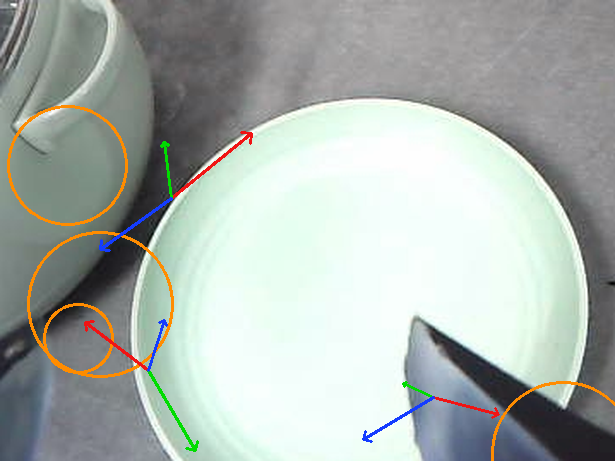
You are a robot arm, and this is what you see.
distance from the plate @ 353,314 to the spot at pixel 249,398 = 6 cm
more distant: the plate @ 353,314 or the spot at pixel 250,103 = The spot at pixel 250,103
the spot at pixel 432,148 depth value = 37 cm
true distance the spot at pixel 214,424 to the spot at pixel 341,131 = 15 cm
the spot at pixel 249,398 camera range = 35 cm
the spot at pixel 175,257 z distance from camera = 38 cm
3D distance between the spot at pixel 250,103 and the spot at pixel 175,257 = 10 cm
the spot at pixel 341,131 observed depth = 38 cm
